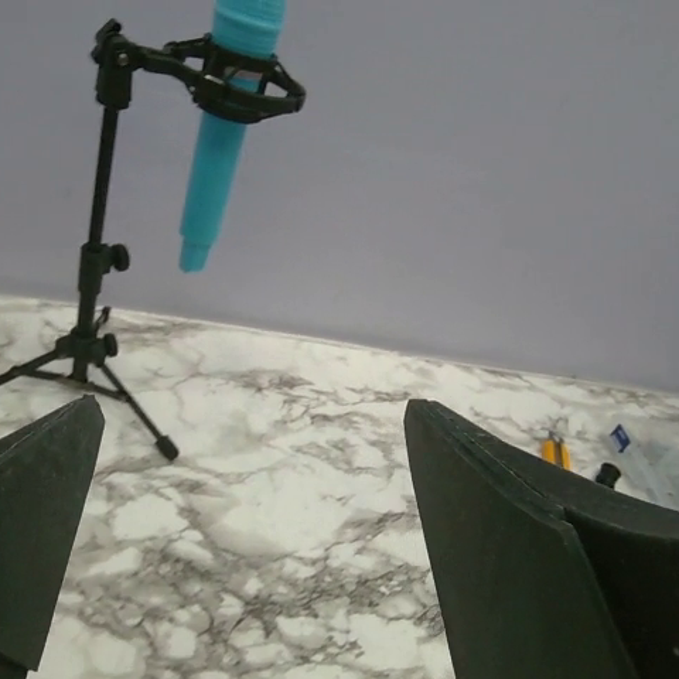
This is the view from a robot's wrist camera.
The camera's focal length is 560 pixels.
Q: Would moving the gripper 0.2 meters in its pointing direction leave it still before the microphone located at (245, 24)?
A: yep
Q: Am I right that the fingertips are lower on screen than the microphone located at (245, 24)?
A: yep
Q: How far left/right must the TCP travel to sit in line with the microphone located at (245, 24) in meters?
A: left by 0.015
